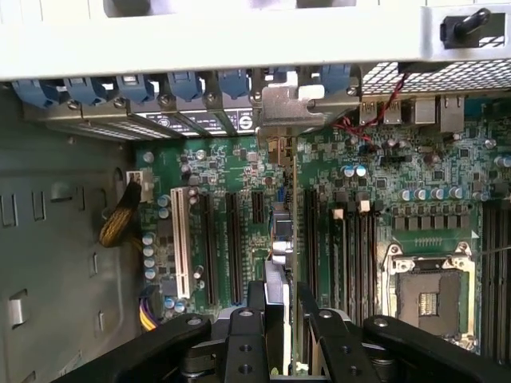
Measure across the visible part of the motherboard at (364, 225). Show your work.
Real size ≈ 28.6 cm
Endpoints: (141, 225), (498, 225)
Size in pixels = 498 - 141 = 357 px
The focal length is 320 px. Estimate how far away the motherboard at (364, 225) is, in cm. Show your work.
Distance from the camera = focal length · real size / size in pixels = 320 · 28.6 / 357 = 25.6 cm
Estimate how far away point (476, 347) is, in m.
0.26
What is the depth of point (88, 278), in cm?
18.8
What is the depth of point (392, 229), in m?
0.25
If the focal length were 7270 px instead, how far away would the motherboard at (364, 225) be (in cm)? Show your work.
Distance from the camera = focal length · real size / size in pixels = 7270 · 28.6 / 357 = 582.4 cm
